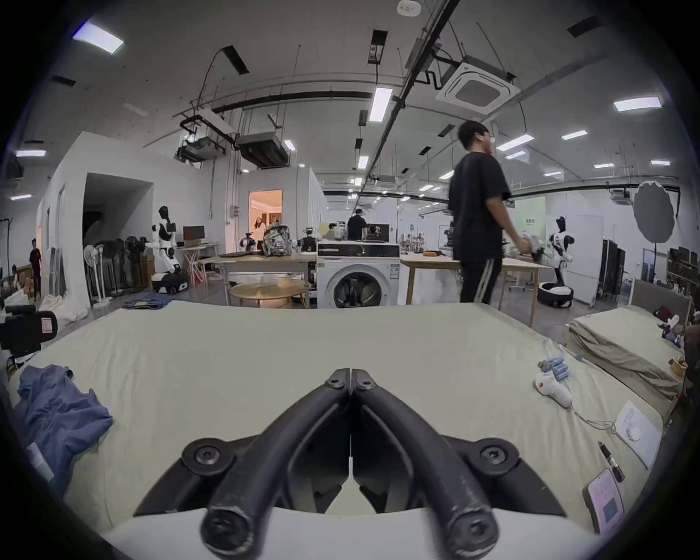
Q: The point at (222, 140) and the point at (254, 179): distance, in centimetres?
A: 169.6
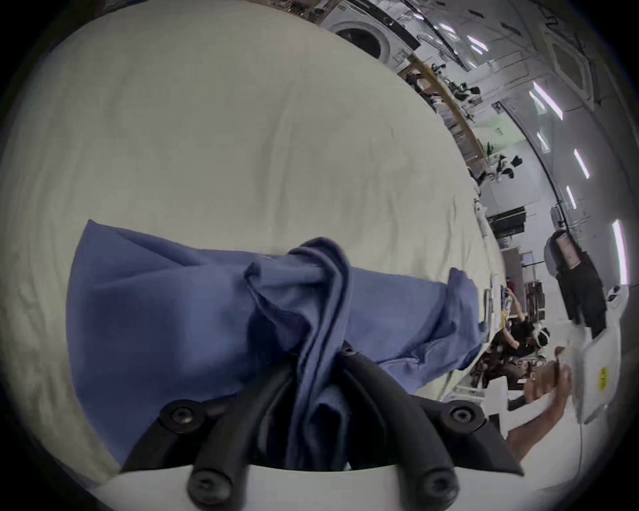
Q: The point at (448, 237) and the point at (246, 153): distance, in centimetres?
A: 33.0
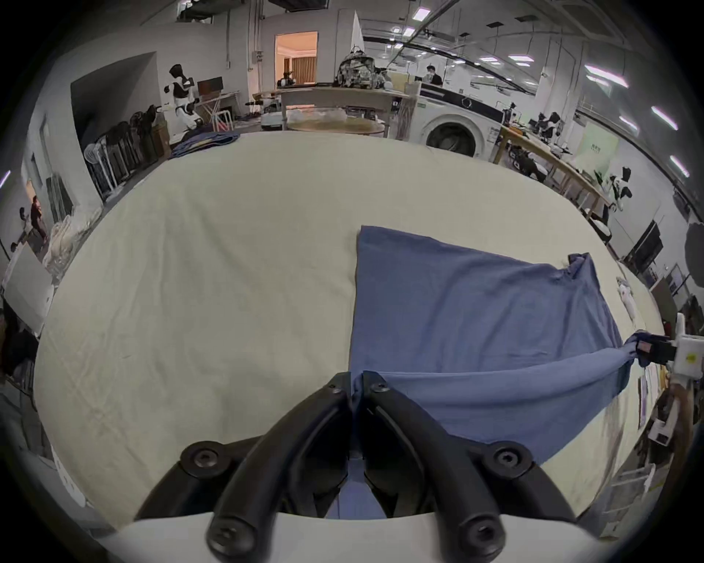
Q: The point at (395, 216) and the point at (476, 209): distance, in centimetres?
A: 21.9
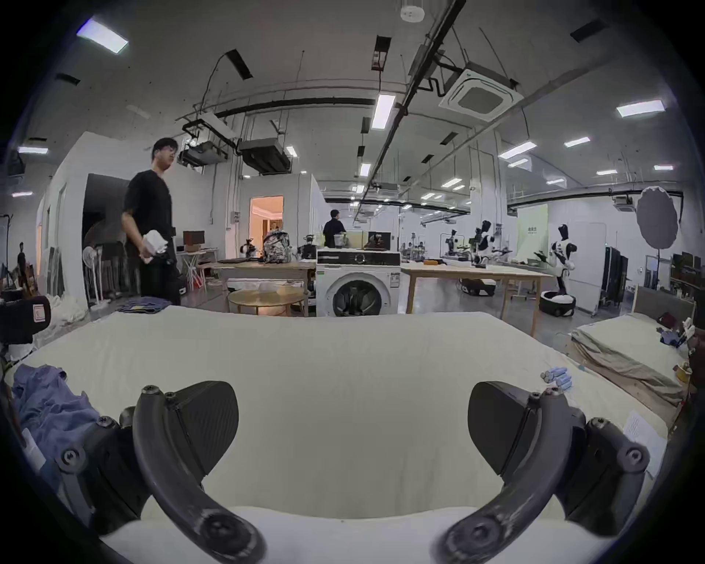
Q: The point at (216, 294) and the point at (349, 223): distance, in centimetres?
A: 600.5
